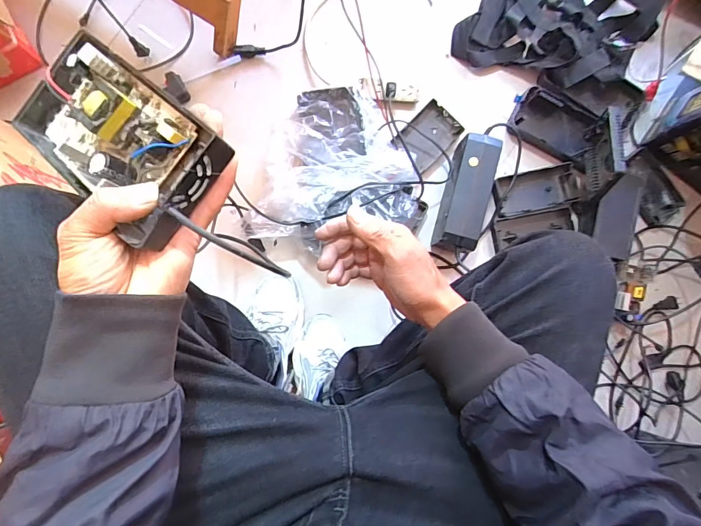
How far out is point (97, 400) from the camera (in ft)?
0.835

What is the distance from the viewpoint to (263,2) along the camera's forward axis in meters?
0.814

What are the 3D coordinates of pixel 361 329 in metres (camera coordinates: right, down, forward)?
(0.021, 0.131, 0.785)

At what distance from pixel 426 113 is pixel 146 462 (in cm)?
76.5

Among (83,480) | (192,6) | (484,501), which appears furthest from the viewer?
(192,6)

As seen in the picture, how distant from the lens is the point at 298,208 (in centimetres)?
71.2

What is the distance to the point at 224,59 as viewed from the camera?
0.794 metres

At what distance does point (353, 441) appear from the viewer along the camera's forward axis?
36.9 centimetres

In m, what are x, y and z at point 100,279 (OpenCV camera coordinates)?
(-0.164, 0.010, 0.261)

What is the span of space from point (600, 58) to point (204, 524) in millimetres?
982

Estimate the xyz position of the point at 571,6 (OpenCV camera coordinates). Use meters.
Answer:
(0.431, -0.502, 0.780)

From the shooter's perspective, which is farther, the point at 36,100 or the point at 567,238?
the point at 567,238

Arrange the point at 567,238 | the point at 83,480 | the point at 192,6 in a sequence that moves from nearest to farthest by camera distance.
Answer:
1. the point at 83,480
2. the point at 567,238
3. the point at 192,6

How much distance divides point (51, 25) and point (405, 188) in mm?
778

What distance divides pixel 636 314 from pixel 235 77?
93.5 cm

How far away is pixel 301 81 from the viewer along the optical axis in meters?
0.800

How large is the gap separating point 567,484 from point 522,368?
0.087 meters

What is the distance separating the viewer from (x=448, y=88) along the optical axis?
2.733 ft

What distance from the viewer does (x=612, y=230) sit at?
0.776 m

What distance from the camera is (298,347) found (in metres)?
0.747

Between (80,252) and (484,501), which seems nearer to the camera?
(80,252)

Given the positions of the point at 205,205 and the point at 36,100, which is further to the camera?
the point at 36,100

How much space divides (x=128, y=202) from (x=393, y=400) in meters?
0.300
